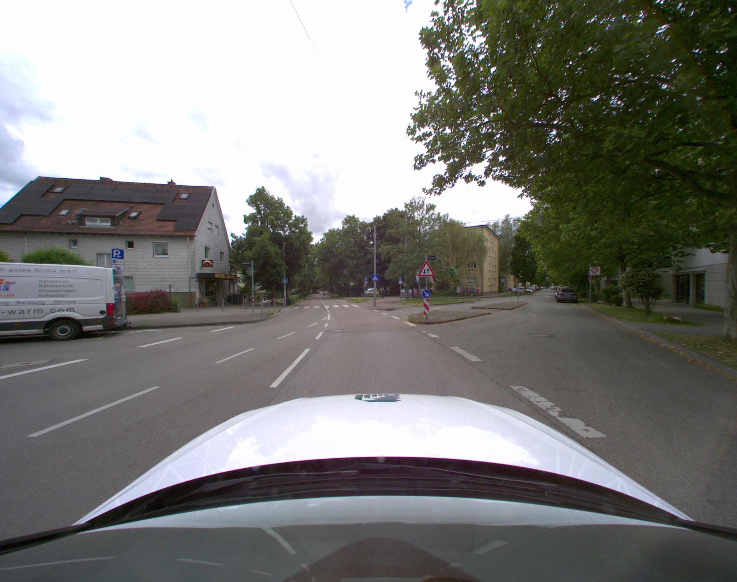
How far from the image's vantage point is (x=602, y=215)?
8.60 m

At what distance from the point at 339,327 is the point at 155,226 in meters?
22.2

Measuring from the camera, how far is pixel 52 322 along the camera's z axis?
362 inches

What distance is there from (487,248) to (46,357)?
49478mm

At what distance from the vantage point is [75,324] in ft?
30.4

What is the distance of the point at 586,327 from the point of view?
10.6 metres

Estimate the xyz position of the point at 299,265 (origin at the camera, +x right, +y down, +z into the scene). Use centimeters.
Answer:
(-881, -277, 3277)

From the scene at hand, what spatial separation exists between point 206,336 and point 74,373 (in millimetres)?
4499

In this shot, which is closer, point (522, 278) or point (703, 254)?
point (703, 254)

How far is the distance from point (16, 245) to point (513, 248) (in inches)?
2736

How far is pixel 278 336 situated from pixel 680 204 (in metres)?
14.8

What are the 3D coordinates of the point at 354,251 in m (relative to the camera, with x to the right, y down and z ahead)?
(-4.36, -8.72, 63.89)

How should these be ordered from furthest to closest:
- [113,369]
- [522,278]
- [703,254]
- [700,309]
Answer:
[522,278], [703,254], [700,309], [113,369]

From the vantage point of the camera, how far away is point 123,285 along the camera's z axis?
11.1m

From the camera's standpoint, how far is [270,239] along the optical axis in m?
32.0

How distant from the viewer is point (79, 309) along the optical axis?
9317 mm

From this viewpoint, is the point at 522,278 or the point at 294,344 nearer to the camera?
the point at 294,344

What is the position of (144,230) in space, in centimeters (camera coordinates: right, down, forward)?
(-1927, -491, 2322)

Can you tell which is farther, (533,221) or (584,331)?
(533,221)

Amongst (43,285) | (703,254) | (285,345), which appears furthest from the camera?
(703,254)

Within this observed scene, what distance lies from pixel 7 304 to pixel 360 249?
179 feet

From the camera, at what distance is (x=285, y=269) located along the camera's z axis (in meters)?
29.1

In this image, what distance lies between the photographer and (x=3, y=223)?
21.6 m
